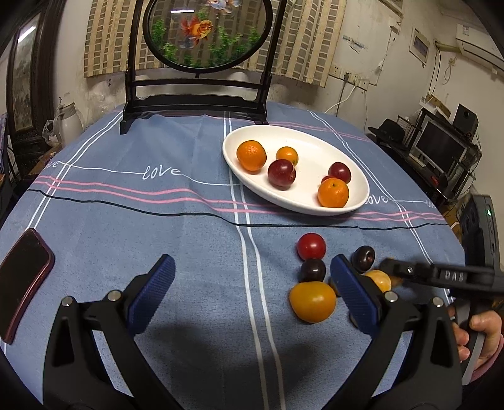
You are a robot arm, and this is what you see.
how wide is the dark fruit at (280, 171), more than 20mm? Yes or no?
yes
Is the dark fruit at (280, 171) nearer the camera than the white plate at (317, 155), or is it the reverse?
The closer one is the dark fruit.
